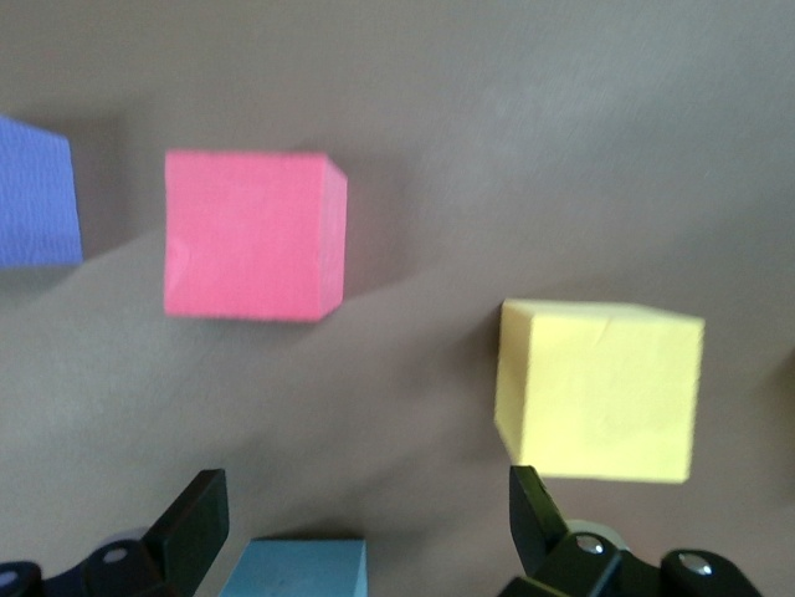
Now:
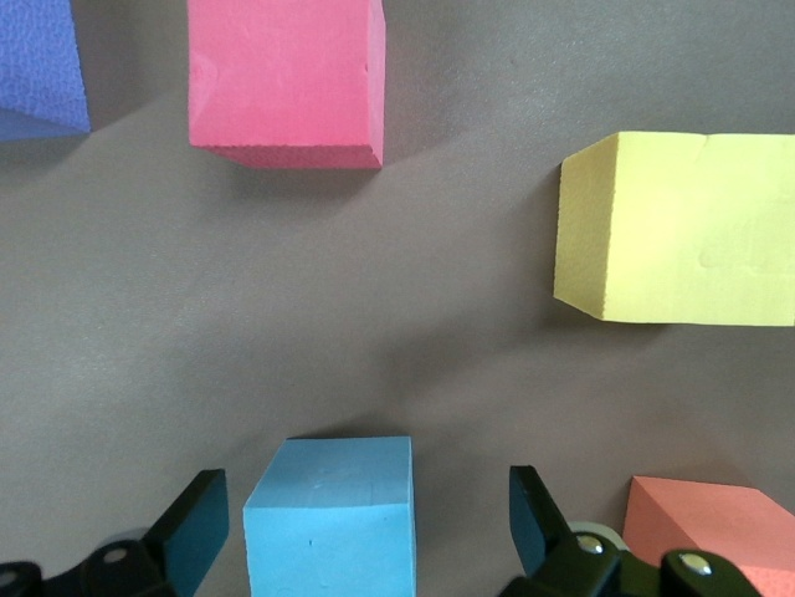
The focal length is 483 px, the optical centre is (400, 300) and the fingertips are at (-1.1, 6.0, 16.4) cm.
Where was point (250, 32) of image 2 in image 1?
[218, 223]
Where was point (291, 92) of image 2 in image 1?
[252, 273]
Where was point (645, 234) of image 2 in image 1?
[556, 402]
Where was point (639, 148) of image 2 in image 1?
[549, 330]
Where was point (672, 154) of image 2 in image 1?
[578, 336]
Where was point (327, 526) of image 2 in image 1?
out of view
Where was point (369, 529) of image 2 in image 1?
out of view
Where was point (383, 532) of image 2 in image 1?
out of view
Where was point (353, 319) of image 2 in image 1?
[314, 434]
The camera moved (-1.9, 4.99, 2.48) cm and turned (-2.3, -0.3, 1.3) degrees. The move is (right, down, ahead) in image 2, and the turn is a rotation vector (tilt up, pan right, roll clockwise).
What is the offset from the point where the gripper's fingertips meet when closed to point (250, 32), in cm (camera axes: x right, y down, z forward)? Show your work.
Same point in image 1: (218, 223)
Lens distortion: small
Without the rotation = (218, 223) rotated by (2.3, 0.3, -1.3) degrees = (218, 207)
Parallax in y = 207 - 32 = 175 px
Pixels from centre = 207 - 300 = -93 px
Depth = (focal length * move down - pixels from centre * move ahead) / parallax = (483 * 4.99 - (-93) * 2.48) / 175 = (2410.17 - (-230.64)) / 175 = 2640.81 / 175 = 15.1 cm
Right of the camera: about -4.8 cm
Down from the camera: about -8.5 cm
From the fingertips = (right, down, depth) - fingertips = (-4.8, -8.5, 15.1) - (-1.1, 6.0, 16.4) = (-3.7, -14.5, -1.3) cm
Between the fingers? no
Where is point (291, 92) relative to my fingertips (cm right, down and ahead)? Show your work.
Same point in image 1: (252, 273)
Lens distortion: small
Without the rotation = (252, 273) rotated by (2.3, 0.3, -1.3) degrees = (254, 257)
Parallax in y = 257 - 92 = 165 px
Pixels from centre = 257 - 300 = -43 px
Depth = (focal length * move down - pixels from centre * move ahead) / parallax = (483 * 4.99 - (-43) * 2.48) / 165 = (2410.17 - (-106.64)) / 165 = 2516.81 / 165 = 15.3 cm
Right of the camera = (x - centre x) * depth / focal length = (291 - 400) * 15.3 / 483 = -3.5 cm
Down from the camera = (y - centre y) * depth / focal length = (92 - 300) * 15.3 / 483 = -6.6 cm
From the fingertips = (right, down, depth) - fingertips = (-3.5, -6.6, 15.3) - (-1.1, 6.0, 16.4) = (-2.4, -12.6, -1.1) cm
Between the fingers? no
